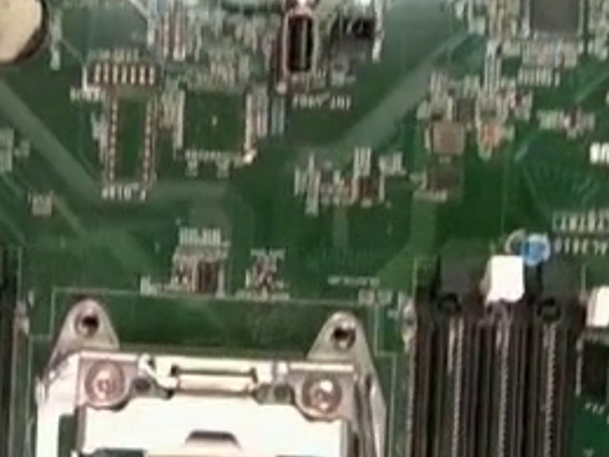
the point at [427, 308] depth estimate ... 208mm
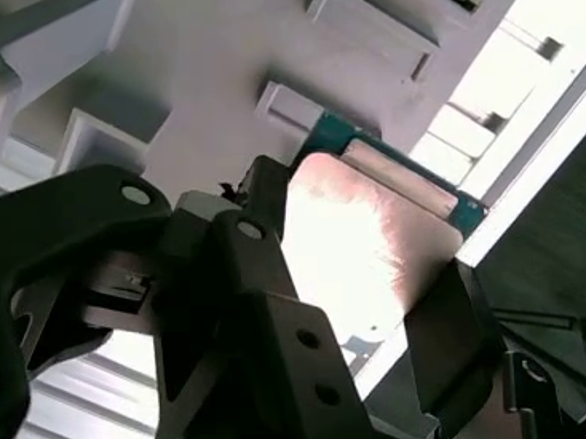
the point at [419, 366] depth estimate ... 142mm
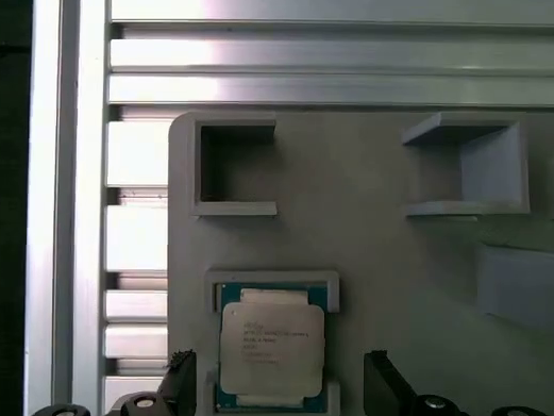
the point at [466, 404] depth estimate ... 197mm
